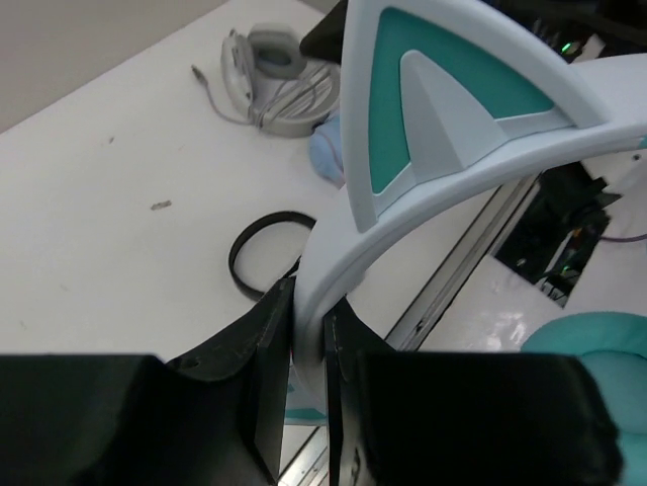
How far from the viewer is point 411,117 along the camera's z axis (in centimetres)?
8.2

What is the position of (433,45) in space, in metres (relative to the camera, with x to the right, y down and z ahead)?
(0.021, -0.039, 0.076)

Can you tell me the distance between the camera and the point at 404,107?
0.081 meters

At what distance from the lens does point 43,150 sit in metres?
0.643

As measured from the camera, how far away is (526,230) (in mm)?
614

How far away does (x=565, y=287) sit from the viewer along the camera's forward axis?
1.905ft

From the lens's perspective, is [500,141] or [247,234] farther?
[247,234]

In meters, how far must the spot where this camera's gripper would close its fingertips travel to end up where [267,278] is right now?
0.417

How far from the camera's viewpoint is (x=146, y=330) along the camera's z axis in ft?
1.697

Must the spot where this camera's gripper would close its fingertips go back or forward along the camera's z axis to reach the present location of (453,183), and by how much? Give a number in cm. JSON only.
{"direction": "back", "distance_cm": 6.2}

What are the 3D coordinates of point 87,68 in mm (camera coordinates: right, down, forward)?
(-421, -318, 701)

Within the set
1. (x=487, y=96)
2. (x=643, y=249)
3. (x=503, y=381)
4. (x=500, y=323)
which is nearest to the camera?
(x=503, y=381)

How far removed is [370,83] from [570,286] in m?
0.624

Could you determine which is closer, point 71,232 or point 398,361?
point 398,361

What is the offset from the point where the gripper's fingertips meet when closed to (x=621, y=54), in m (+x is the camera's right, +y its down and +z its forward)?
(0.196, -0.140, 0.102)

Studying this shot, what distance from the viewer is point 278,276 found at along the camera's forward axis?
0.561 meters

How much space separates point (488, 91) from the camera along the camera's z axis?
81mm

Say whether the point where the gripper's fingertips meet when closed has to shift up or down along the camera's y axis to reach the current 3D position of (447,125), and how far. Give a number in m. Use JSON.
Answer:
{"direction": "up", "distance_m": 0.042}

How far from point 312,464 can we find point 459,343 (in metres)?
0.242

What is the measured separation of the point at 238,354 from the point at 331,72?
727 mm

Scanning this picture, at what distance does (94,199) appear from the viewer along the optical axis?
60.5 centimetres

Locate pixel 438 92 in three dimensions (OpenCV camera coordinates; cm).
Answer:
(2.3, -3.1, 8.0)

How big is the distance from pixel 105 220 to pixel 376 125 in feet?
1.996

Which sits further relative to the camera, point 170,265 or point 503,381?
point 170,265

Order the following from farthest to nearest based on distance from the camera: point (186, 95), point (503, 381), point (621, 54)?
point (186, 95), point (621, 54), point (503, 381)

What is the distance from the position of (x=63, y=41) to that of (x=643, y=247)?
991 mm
